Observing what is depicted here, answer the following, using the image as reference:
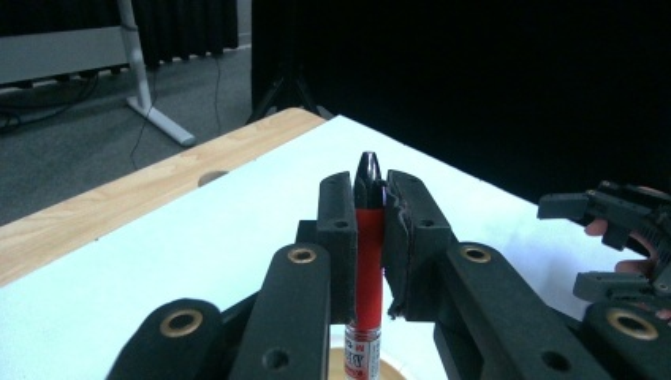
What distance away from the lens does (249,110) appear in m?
1.91

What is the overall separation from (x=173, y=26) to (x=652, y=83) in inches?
92.98

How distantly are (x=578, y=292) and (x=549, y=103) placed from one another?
0.65 m

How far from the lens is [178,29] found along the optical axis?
217.4 cm

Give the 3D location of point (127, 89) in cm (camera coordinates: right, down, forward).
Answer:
(-113.7, -55.2, 186.2)

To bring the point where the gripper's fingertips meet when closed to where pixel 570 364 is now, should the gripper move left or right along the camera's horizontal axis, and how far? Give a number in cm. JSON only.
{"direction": "right", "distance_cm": 2.2}

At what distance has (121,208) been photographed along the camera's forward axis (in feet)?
1.25

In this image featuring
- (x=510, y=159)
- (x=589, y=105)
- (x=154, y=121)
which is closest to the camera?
(x=589, y=105)

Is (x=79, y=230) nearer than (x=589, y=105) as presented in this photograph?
Yes

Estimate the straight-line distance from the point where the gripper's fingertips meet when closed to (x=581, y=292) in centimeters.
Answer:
22.9

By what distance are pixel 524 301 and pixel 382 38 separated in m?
1.11

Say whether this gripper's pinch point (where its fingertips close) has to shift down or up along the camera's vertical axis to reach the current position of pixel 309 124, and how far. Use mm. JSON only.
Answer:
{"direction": "up", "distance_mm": 123}

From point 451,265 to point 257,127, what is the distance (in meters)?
0.53

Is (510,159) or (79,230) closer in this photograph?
(79,230)

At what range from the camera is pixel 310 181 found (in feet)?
1.44

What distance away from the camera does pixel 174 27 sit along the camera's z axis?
7.077 feet

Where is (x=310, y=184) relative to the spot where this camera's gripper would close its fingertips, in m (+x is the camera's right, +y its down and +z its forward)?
(-0.041, -0.015, 0.323)

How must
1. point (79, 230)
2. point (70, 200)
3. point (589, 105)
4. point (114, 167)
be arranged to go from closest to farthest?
point (79, 230) → point (70, 200) → point (589, 105) → point (114, 167)

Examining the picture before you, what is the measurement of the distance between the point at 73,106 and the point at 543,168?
198.9 cm

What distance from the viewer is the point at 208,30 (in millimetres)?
2341

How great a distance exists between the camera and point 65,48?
1350mm

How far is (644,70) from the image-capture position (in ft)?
2.10

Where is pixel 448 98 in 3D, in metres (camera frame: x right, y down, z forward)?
(0.310, -0.252, 0.943)

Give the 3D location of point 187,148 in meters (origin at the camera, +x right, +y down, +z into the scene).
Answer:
(-0.660, -0.190, 1.528)

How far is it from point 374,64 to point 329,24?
9.77 inches

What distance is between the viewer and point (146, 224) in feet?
1.13

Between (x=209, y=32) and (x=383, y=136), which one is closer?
(x=383, y=136)
